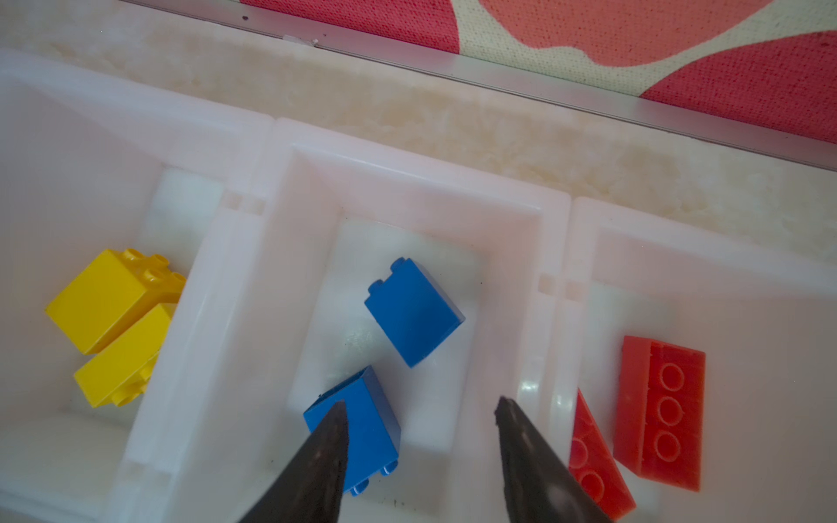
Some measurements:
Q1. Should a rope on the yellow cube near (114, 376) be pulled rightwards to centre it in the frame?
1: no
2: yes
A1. 2: yes

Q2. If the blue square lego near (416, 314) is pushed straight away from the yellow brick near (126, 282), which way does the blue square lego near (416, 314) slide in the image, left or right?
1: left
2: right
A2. 2: right

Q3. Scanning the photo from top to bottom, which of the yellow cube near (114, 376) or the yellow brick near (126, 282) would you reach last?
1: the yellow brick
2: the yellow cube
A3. 2: the yellow cube

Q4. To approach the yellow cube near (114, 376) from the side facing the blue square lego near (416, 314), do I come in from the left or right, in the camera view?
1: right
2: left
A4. 1: right

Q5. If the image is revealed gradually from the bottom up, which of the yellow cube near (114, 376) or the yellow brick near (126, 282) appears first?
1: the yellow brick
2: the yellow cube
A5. 2: the yellow cube

